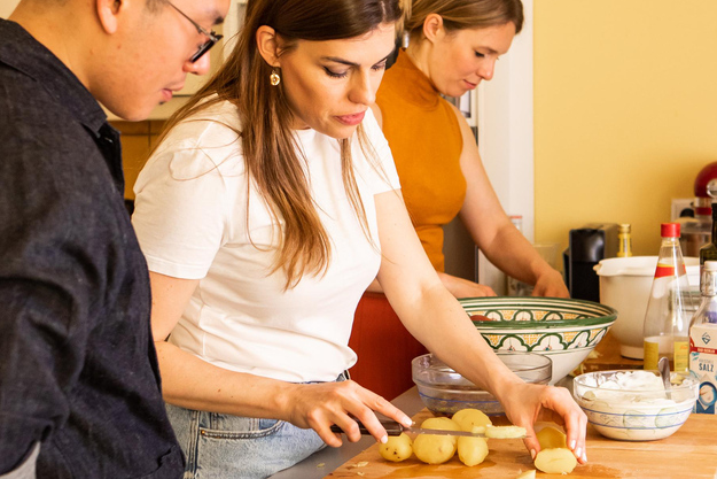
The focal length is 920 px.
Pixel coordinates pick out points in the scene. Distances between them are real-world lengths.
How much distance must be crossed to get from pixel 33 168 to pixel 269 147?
59 cm

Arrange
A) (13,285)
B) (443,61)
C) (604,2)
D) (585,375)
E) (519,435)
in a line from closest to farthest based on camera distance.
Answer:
(13,285) → (519,435) → (585,375) → (443,61) → (604,2)

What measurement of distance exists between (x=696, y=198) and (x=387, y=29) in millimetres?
1798

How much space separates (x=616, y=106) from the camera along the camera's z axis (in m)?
2.97

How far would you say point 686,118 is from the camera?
9.49ft

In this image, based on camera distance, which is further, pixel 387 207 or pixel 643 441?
pixel 387 207

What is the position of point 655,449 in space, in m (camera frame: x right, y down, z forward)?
(0.36, 0.26, 1.12)

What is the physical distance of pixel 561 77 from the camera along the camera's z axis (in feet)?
9.94

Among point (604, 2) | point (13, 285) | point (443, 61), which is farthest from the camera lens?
point (604, 2)

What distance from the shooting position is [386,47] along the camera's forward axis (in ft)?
3.92

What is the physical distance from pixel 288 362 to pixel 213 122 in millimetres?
320

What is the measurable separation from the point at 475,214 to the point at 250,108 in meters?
1.34

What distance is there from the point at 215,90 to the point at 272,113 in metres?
0.11

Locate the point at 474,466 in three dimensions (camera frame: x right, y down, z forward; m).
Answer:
(0.14, 0.26, 1.07)

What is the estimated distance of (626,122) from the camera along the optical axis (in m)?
2.96

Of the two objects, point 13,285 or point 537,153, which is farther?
point 537,153

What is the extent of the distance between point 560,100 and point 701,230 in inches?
34.6

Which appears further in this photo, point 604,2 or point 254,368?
point 604,2

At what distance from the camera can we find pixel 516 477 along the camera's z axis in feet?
3.36

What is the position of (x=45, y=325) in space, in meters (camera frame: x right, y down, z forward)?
(-0.20, 0.06, 0.59)

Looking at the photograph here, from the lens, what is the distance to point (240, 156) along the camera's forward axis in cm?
115

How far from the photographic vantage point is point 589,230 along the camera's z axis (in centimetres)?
261

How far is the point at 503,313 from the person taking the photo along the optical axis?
1700 mm
